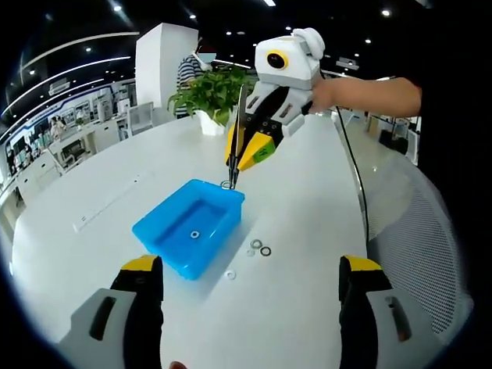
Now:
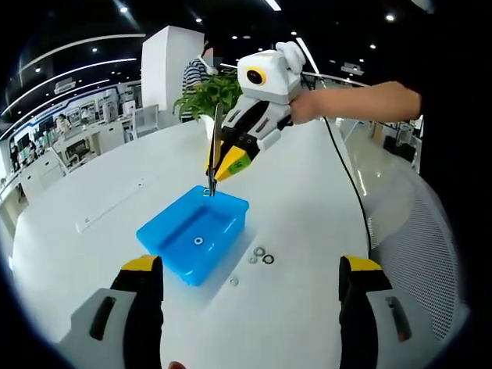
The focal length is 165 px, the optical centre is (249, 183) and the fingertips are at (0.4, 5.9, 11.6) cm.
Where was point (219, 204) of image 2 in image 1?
[214, 197]
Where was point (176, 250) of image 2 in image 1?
[172, 244]
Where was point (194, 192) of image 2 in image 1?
[189, 186]
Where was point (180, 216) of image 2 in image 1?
[176, 210]
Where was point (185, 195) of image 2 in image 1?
[180, 189]
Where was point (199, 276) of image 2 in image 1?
[196, 270]
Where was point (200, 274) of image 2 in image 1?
[197, 267]
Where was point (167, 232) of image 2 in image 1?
[163, 226]
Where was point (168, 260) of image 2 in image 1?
[165, 255]
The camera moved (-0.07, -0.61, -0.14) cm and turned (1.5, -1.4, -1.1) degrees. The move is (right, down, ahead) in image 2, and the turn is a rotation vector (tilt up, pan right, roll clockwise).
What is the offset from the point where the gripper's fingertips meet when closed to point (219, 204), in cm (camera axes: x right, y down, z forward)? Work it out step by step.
Same point in image 1: (214, 197)
Lens distortion: small
Corrected for the turn = (214, 197) rotated by (-1.5, 1.4, 1.1) degrees = (218, 201)
Disparity in y = 201 - 204 = -3 px, too small to triangulate
Depth ≈ 31.7 cm
Right of the camera ≈ -6.0 cm
Down from the camera ≈ 4.0 cm
From the fingertips = (right, down, depth) - fingertips = (-6.0, 4.0, 31.7) - (0.4, 5.9, 11.6) = (-6.4, -1.9, 20.1) cm
Between the fingers? no
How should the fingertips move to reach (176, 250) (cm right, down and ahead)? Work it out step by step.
Same point in image 1: (172, 244)
Lens distortion: too large to triangulate
Depth ≈ 24.2 cm
Right of the camera ≈ -12.4 cm
Down from the camera ≈ 11.3 cm
From the fingertips = (right, down, depth) - fingertips = (-12.4, 11.3, 24.2) - (0.4, 5.9, 11.6) = (-12.8, 5.4, 12.6) cm
Between the fingers? no
